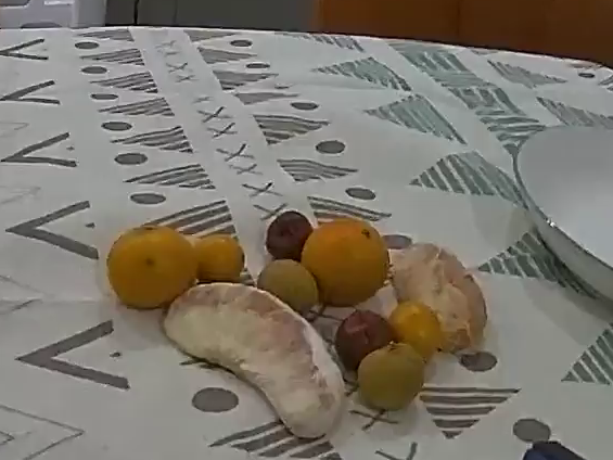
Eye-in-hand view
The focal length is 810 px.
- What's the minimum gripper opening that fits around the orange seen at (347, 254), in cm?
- Best guess: 3.6 cm.
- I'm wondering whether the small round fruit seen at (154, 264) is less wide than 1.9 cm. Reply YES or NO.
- NO.
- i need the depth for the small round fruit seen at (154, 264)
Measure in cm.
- Close to 34.4 cm.
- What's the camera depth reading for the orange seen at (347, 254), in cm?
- 36.3 cm, roughly.
